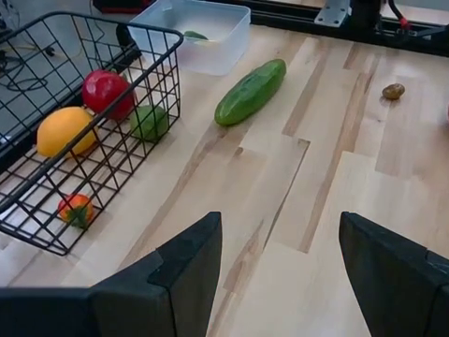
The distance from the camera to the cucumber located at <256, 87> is 43.6 centimetres.
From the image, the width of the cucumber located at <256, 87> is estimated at 5.0 centimetres.
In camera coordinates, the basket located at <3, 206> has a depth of 21.5 centimetres.
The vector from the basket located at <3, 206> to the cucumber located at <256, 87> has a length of 32.2 centimetres.
